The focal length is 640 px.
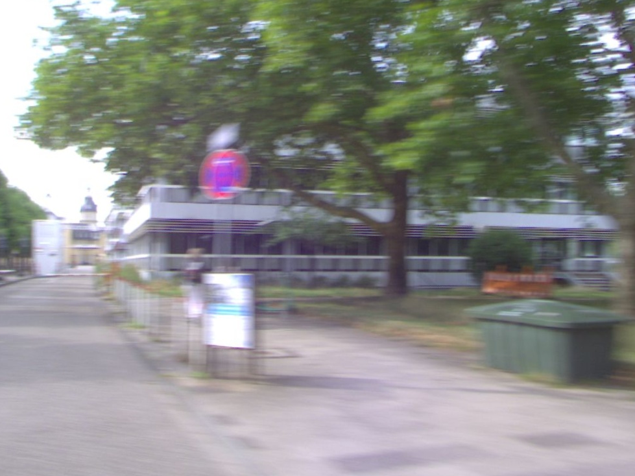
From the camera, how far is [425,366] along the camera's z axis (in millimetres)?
9011

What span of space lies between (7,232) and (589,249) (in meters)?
44.8

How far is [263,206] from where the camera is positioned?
120ft

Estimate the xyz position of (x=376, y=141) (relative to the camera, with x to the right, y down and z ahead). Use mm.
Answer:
(2290, -3660, 25675)

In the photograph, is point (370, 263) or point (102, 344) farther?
point (370, 263)

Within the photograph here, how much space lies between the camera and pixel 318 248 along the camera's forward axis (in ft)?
123

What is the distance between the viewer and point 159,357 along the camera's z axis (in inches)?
368

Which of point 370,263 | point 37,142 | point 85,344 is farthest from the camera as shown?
point 370,263

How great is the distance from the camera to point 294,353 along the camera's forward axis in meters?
10.0

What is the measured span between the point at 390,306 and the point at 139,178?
1060 centimetres

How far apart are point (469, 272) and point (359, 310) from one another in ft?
65.5

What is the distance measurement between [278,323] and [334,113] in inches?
222

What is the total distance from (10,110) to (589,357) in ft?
48.3

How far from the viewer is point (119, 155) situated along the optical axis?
2390 cm

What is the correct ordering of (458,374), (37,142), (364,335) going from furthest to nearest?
(37,142), (364,335), (458,374)

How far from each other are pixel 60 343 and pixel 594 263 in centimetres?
4121

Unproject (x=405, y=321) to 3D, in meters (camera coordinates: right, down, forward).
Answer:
(1.92, 1.77, 14.27)

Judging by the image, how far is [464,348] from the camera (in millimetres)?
10244

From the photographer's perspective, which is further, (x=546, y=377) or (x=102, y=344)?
(x=102, y=344)

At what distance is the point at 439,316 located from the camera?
1582 centimetres

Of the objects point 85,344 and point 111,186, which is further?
point 111,186

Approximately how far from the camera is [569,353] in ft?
24.0

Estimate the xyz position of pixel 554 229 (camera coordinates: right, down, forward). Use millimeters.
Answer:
(15385, -523, 43110)
